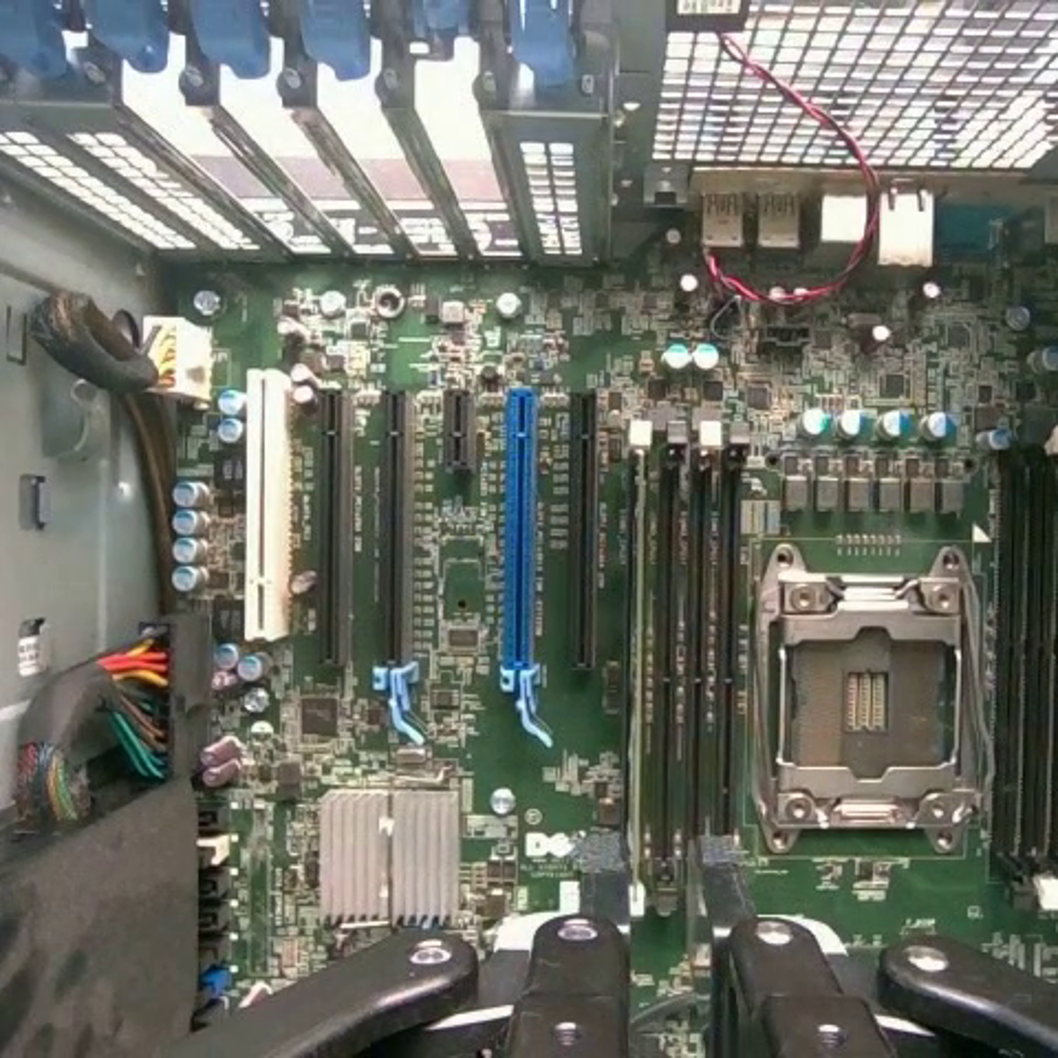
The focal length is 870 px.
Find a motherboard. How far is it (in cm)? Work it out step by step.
Pixel: (560, 556)
Edge pixels: (652, 999), (655, 248)
Span in pixels = sqrt((655 - 652)^2 + (999 - 248)^2) = 751 px
Real span: about 25.4 cm
Distance from the camera = focal length * real span / span in pixels = 870 * 25.4 / 751 = 29.4 cm
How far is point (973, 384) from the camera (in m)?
0.292
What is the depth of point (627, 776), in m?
0.286
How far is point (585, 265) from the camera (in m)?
0.288
